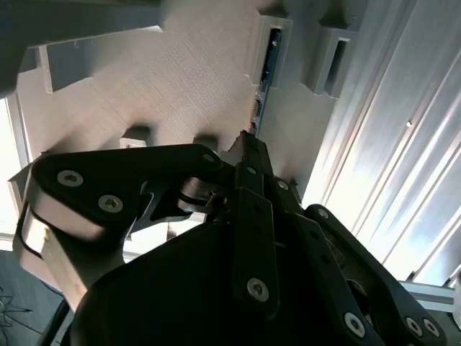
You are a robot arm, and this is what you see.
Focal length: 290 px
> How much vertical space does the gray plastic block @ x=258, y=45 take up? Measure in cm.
About 2.6 cm.
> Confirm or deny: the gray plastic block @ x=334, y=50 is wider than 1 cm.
Yes.
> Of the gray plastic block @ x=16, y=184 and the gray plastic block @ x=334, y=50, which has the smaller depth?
The gray plastic block @ x=334, y=50.
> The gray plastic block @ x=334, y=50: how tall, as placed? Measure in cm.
About 2.7 cm.
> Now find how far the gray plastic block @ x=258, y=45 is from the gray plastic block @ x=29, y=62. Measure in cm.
About 13.8 cm.
